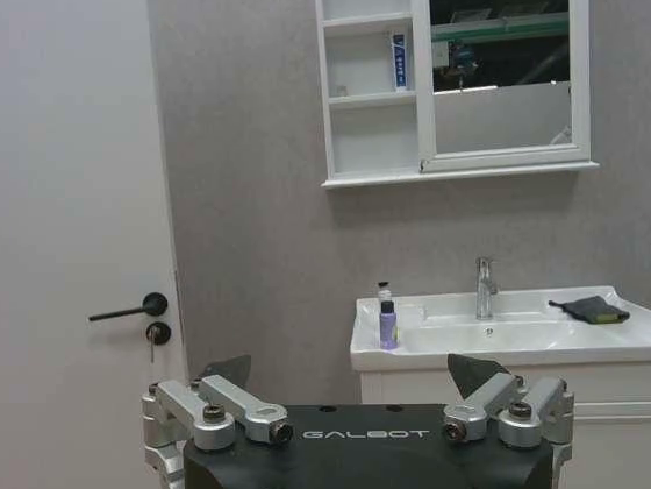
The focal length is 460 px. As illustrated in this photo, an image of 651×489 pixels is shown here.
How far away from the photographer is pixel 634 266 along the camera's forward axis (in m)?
1.427

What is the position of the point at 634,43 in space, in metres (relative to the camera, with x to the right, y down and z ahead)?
(0.920, -0.598, 1.371)

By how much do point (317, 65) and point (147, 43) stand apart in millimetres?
651

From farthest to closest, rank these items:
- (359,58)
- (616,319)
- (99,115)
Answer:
(359,58)
(616,319)
(99,115)

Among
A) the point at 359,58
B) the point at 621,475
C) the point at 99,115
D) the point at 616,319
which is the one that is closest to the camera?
the point at 99,115

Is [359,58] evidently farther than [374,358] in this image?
Yes

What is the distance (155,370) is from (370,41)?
1.123 metres

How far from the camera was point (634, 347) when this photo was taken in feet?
3.213

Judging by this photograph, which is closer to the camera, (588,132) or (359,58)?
(588,132)

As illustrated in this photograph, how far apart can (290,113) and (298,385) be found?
91.2 centimetres

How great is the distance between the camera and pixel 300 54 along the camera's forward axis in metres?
1.468

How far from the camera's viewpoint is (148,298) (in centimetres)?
97.9

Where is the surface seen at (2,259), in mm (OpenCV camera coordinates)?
(-682, 31, 963)

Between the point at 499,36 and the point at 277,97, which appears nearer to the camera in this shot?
the point at 499,36

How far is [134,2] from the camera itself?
0.939 metres

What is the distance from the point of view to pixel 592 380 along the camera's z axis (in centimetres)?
100.9

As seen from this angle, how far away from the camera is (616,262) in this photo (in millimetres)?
1431

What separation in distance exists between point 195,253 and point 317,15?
84.0 centimetres

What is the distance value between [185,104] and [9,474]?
1.131m

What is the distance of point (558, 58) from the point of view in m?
1.315

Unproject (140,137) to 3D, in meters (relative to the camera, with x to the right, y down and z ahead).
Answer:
(-0.387, -0.222, 0.963)

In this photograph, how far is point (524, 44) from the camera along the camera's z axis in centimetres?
132.2

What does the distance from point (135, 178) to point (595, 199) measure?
4.339ft
